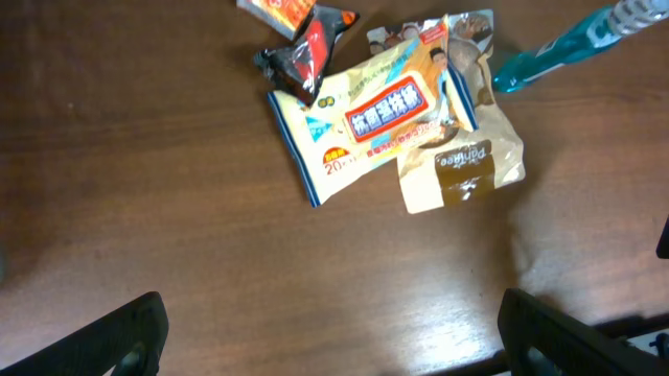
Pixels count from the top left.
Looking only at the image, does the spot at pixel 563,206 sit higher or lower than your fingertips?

higher

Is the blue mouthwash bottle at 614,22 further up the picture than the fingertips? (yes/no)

yes

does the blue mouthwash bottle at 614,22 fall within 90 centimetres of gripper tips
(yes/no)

yes

